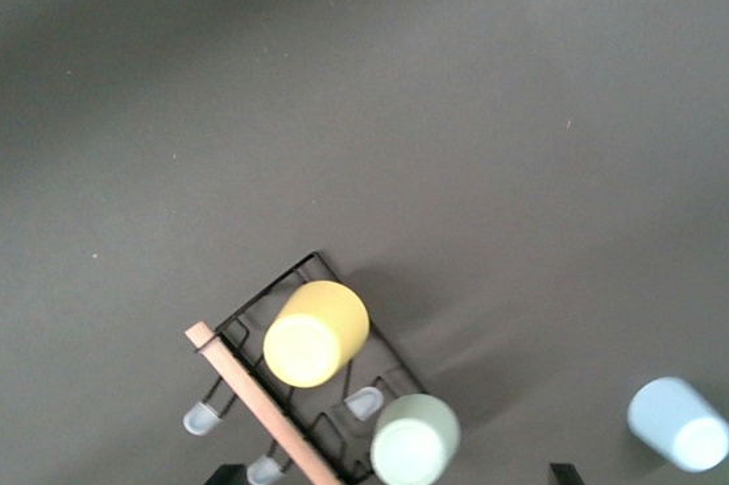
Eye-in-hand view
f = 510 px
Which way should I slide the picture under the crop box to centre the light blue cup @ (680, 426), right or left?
left

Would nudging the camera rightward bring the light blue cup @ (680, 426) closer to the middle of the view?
yes

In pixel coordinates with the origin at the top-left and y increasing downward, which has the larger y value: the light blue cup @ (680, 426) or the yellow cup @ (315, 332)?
the light blue cup

